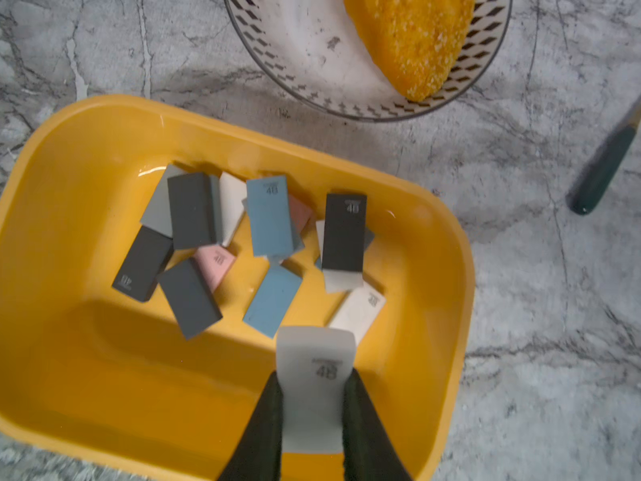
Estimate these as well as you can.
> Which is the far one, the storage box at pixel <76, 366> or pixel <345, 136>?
Pixel <345, 136>.
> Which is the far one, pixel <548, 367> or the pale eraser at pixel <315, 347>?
Pixel <548, 367>.
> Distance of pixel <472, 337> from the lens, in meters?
0.215 meters.
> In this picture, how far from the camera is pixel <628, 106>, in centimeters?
24.2 centimeters.
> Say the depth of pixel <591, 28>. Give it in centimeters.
24.4 centimeters.
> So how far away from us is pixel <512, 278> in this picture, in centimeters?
22.1 centimeters.
